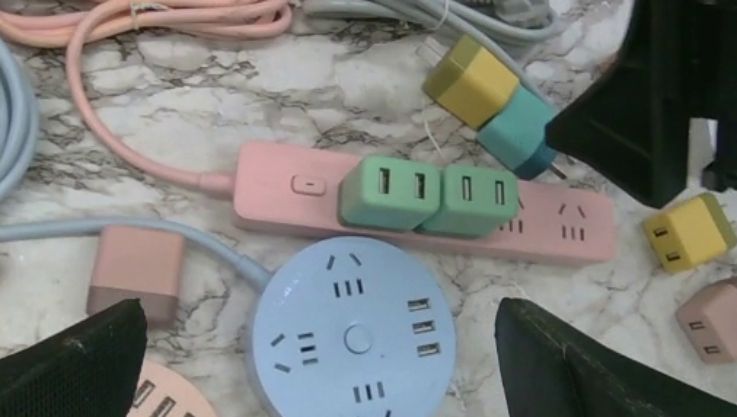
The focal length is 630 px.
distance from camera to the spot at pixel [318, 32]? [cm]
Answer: ~39.6 cm
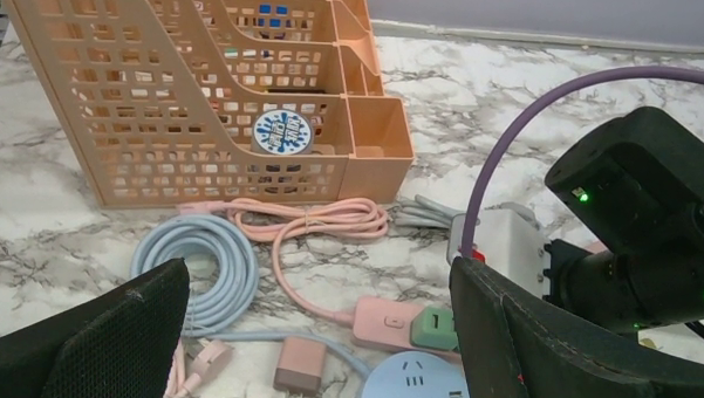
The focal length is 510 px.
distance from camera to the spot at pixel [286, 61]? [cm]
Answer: ~60.2 cm
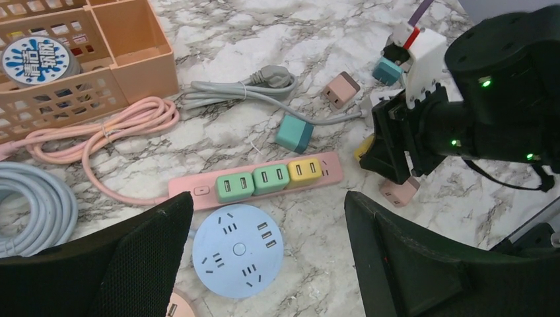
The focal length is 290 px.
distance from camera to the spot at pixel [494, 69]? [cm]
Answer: ~18.8 cm
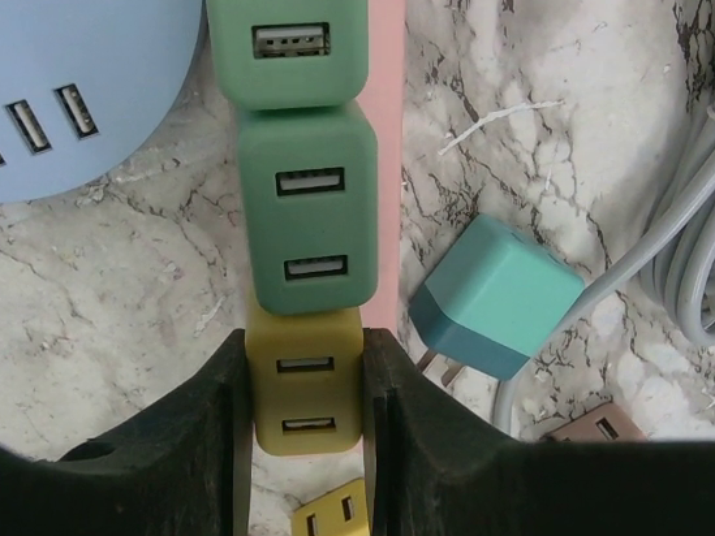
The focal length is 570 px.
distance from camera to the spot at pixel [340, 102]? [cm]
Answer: ~9.7 cm
